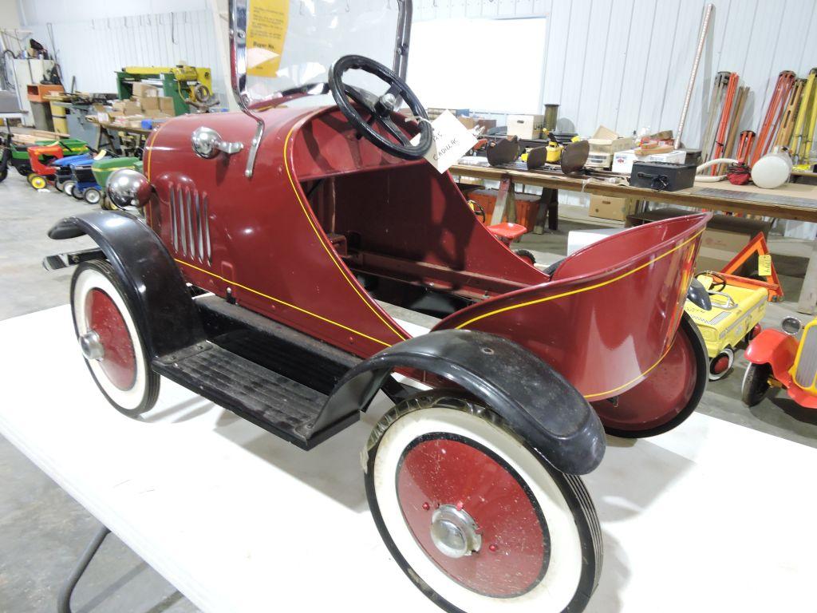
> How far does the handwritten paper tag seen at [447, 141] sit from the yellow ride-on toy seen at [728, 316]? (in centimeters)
122.7 cm or so.
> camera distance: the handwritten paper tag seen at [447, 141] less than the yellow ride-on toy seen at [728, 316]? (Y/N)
Y.
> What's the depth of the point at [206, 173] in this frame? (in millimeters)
It's roughly 1398 mm from the lens.
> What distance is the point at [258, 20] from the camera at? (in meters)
1.264 m or so.
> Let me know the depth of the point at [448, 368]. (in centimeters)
99.6 cm.
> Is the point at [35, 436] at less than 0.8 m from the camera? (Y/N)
N.
